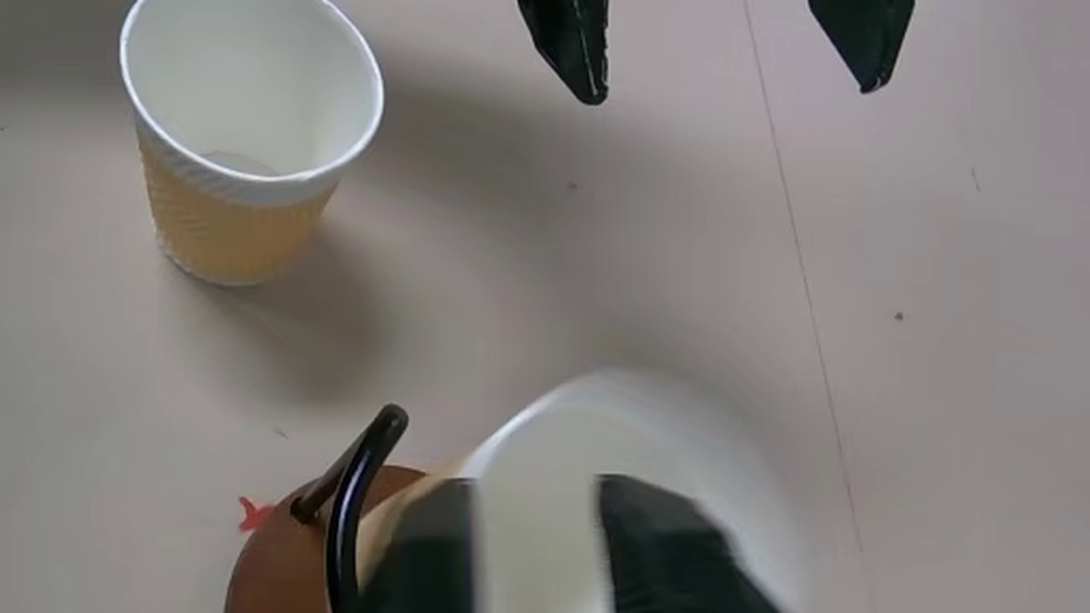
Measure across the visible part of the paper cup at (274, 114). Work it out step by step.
True size ≈ 7.5 cm
Endpoints: (139, 143), (382, 91)
Size in the image = √((382 − 139)² + (143 − 91)²) = 249 px
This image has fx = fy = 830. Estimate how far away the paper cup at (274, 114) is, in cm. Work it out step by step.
Depth = focal length × true size / size in the image = 830 × 7.5 / 249 = 25.0 cm
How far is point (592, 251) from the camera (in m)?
0.380
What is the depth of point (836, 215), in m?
0.458
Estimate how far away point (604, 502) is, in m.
0.093
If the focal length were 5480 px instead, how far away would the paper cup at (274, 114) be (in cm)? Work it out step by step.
Depth = focal length × true size / size in the image = 5480 × 7.5 / 249 = 165.1 cm
